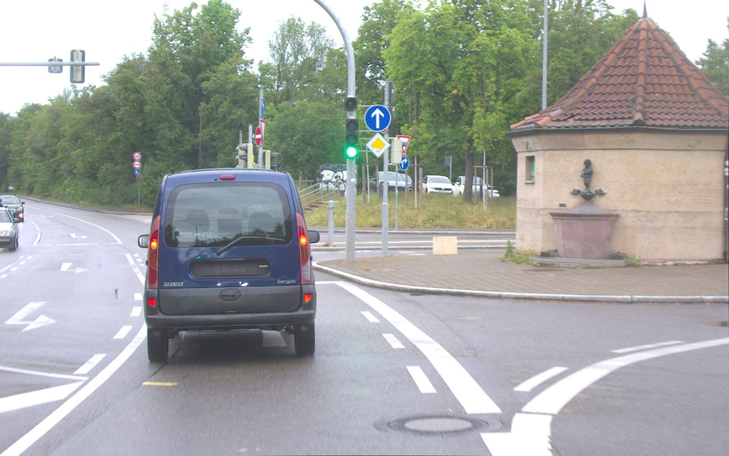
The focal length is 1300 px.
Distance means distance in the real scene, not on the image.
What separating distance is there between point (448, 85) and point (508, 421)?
52.5 m

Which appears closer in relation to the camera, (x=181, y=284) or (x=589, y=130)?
(x=181, y=284)

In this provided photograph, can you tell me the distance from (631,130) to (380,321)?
952cm

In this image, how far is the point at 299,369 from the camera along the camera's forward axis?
1191 centimetres

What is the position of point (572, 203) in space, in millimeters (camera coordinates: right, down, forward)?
(4053, -380, 25097)

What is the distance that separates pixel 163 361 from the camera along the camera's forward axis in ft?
37.7

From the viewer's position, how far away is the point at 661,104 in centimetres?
2478

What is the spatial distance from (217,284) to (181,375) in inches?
36.5

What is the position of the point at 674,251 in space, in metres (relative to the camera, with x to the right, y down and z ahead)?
(5.83, 0.52, 24.26)

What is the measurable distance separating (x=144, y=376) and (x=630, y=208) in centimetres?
1460

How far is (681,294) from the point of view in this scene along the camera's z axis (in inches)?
770

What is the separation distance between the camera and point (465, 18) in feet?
186

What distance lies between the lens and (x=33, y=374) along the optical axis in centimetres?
1185

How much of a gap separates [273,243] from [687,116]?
14965 mm

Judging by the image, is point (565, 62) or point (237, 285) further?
point (565, 62)

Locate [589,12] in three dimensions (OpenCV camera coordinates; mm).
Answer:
(10370, -9530, 59298)

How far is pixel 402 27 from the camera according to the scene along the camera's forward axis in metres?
68.0

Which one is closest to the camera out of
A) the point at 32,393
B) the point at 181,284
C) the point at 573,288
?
the point at 32,393

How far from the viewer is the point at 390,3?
6815 cm

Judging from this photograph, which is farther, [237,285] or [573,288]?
[573,288]

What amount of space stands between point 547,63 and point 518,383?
50372 millimetres

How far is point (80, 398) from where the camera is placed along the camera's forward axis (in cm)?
1033

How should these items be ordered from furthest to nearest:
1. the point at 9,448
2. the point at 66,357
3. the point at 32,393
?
the point at 66,357
the point at 32,393
the point at 9,448
